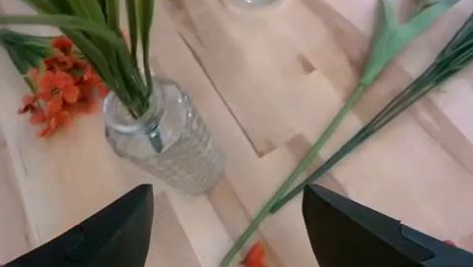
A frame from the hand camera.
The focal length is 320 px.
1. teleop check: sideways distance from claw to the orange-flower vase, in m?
0.034 m left
